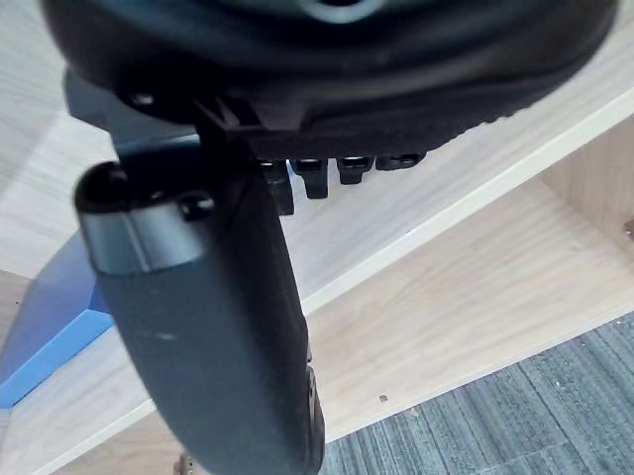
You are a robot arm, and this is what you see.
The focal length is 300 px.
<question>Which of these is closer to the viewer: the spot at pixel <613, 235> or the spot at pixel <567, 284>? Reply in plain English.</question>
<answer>In the depth comparison of the spot at pixel <613, 235> and the spot at pixel <567, 284>, the closer one is the spot at pixel <613, 235>.</answer>
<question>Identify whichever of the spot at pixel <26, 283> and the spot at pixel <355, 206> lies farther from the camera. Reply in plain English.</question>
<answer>Comparing the spot at pixel <26, 283> with the spot at pixel <355, 206>, the object at greater depth is the spot at pixel <26, 283>.</answer>
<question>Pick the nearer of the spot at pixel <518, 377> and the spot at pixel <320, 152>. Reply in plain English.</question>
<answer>Of the spot at pixel <518, 377> and the spot at pixel <320, 152>, the one in front from the camera's view is the spot at pixel <320, 152>.</answer>
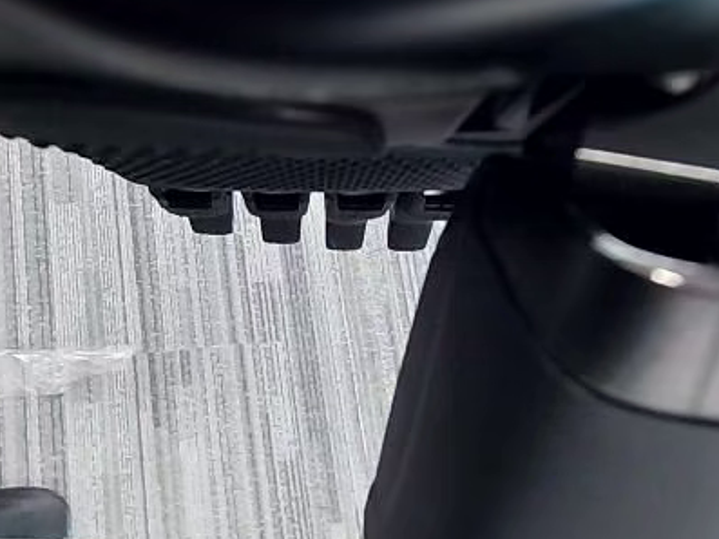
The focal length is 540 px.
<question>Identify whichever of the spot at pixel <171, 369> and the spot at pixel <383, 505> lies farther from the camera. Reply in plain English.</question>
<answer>Comparing the spot at pixel <171, 369> with the spot at pixel <383, 505>, the object at greater depth is the spot at pixel <171, 369>.</answer>
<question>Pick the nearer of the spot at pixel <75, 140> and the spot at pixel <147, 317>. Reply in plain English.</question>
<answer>Of the spot at pixel <75, 140> and the spot at pixel <147, 317>, the one in front from the camera's view is the spot at pixel <75, 140>.</answer>
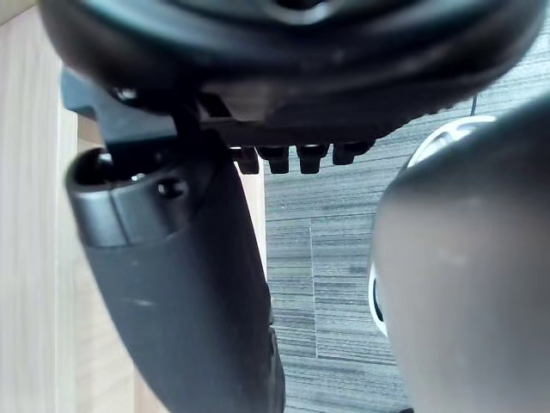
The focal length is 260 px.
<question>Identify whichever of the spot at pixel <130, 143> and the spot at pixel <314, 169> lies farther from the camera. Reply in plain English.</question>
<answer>Comparing the spot at pixel <130, 143> with the spot at pixel <314, 169>, the object at greater depth is the spot at pixel <314, 169>.</answer>
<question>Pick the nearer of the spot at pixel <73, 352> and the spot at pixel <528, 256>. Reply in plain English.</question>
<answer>Of the spot at pixel <73, 352> and the spot at pixel <528, 256>, the one in front from the camera's view is the spot at pixel <528, 256>.</answer>
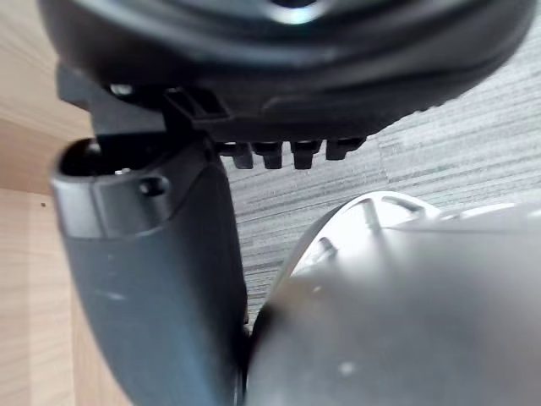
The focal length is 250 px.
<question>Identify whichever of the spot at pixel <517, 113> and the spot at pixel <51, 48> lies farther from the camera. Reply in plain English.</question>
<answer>Comparing the spot at pixel <517, 113> with the spot at pixel <51, 48>, the object at greater depth is the spot at pixel <517, 113>.</answer>
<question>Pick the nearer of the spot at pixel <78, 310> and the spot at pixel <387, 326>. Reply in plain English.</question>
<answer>Of the spot at pixel <78, 310> and the spot at pixel <387, 326>, the one in front from the camera's view is the spot at pixel <387, 326>.</answer>
